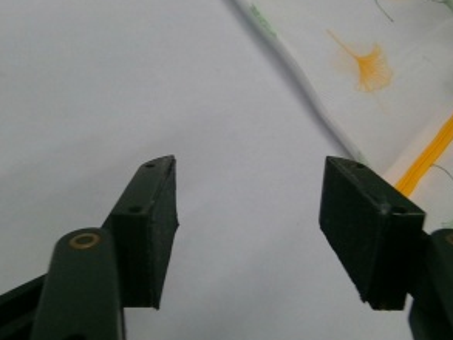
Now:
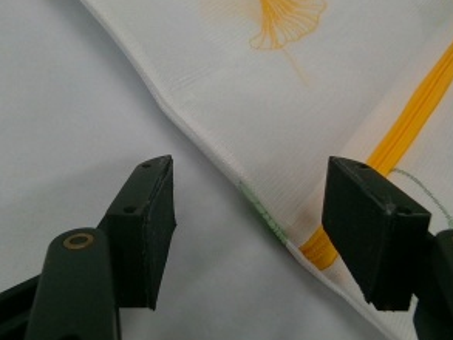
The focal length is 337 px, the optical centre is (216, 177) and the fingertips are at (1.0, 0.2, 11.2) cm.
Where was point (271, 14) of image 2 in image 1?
[364, 73]
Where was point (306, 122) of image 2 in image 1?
[385, 133]
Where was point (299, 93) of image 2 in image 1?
[380, 117]
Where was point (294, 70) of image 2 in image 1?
[377, 104]
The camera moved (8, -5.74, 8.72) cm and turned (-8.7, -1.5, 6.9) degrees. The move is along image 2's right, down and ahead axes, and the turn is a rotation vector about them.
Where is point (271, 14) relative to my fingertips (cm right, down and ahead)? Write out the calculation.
Match in image 1: (364, 73)
Lens distortion: small
Corrected for the turn = (364, 73) rotated by (8.7, 1.5, -6.9) degrees = (367, -7)
Disparity in x = 367 - 271 = 96 px
Pixels from centre = 367 - 216 = 151 px
Depth = (focal length · move right - pixels from centre · move ahead) / disparity = (337 · 8 - 151 · 8.72) / 96 = (2696 - 1316.72) / 96 = 1379.28 / 96 = 14.4 cm
Right of the camera = (x - centre x) · depth / focal length = (271 - 216) · 14.4 / 337 = 2.4 cm
Down from the camera = (y - centre y) · depth / focal length = (14 - 177) · 14.4 / 337 = -7.0 cm
Offset = (right, down, depth) - fingertips = (2.4, -7.0, 14.4) - (1.0, 0.2, 11.2) = (1.4, -7.2, 3.2) cm
Between the fingers? no
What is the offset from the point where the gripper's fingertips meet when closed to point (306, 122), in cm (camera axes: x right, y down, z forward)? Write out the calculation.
Match in image 1: (385, 133)
Lens distortion: small
Corrected for the turn = (385, 133) rotated by (8.7, 1.5, -6.9) degrees = (393, 57)
Disparity in x = 393 - 306 = 87 px
Pixels from centre = 393 - 216 = 177 px
Depth = (focal length · move right - pixels from centre · move ahead) / disparity = (337 · 8 - 177 · 8.72) / 87 = (2696 - 1543.44) / 87 = 1152.56 / 87 = 13.2 cm
Right of the camera = (x - centre x) · depth / focal length = (306 - 216) · 13.2 / 337 = 3.5 cm
Down from the camera = (y - centre y) · depth / focal length = (122 - 177) · 13.2 / 337 = -2.2 cm
Offset = (right, down, depth) - fingertips = (3.5, -2.2, 13.2) - (1.0, 0.2, 11.2) = (2.5, -2.4, 2.0) cm
Between the fingers? no
